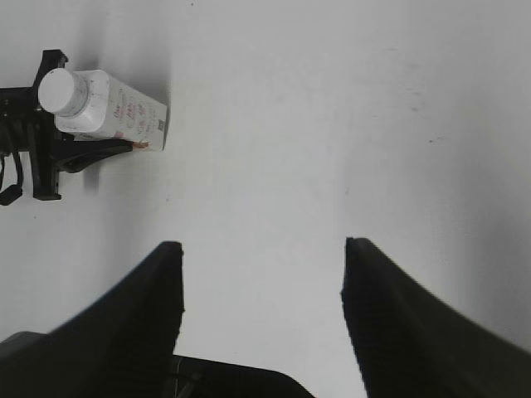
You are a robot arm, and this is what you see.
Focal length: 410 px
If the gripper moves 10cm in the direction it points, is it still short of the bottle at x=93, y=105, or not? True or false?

true

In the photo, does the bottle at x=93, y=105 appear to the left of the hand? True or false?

true

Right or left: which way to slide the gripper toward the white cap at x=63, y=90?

left

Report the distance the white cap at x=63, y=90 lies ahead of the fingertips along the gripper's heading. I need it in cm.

24.6cm

